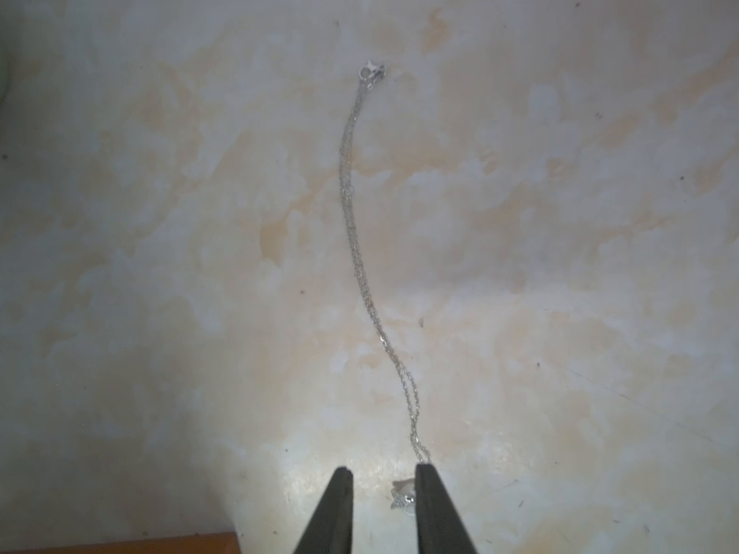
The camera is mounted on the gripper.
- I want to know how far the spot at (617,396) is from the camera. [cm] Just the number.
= 14.2
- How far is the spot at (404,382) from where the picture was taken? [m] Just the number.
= 0.155
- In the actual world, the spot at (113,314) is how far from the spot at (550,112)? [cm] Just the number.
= 23.7
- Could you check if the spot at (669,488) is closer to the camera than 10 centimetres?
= No.
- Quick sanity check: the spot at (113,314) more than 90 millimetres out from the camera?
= Yes.
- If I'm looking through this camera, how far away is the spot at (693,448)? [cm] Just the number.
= 13.8
